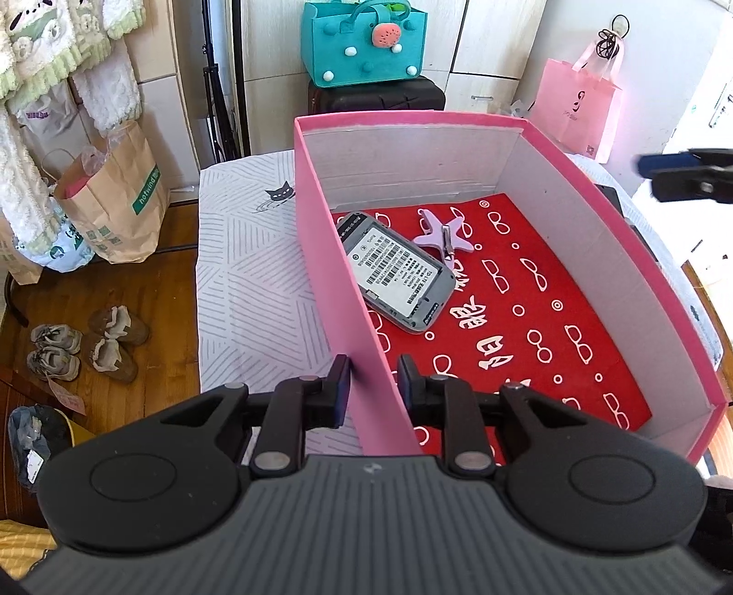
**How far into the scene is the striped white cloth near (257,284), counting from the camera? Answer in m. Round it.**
0.25 m

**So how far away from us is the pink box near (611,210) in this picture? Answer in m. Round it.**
0.21 m

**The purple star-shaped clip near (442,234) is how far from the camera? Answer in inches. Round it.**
11 in

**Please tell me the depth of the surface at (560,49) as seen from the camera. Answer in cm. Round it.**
88 cm

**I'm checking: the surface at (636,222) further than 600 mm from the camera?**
No

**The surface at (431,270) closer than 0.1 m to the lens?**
No

